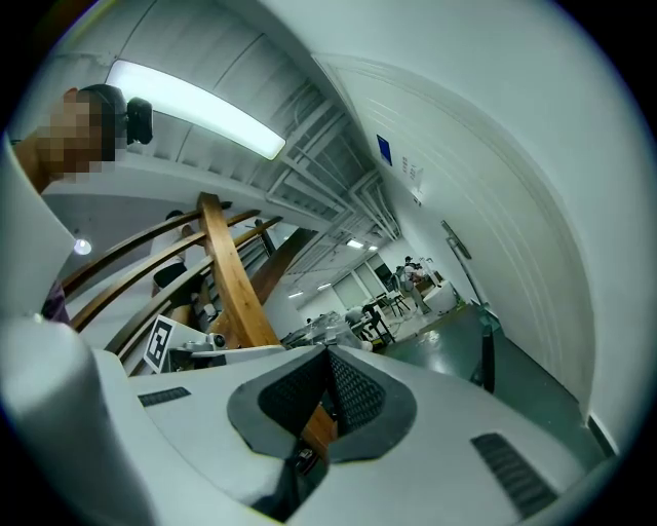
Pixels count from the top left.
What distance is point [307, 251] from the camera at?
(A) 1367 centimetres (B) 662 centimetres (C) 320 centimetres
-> (C)
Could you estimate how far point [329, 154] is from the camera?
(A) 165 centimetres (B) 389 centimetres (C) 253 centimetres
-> (A)
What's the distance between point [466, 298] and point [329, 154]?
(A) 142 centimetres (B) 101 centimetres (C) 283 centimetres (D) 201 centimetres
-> (C)
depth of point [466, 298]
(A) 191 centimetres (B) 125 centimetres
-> (A)
